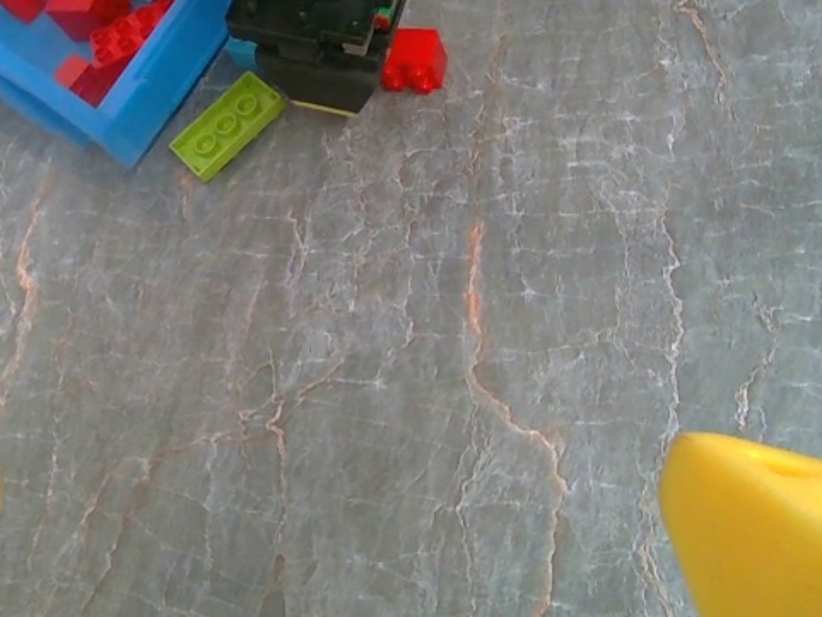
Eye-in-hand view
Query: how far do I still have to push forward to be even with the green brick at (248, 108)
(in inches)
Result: Around 12.0 inches
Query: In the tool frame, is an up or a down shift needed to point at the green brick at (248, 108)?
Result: Down
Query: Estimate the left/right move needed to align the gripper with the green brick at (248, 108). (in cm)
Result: Left 4.6 centimeters
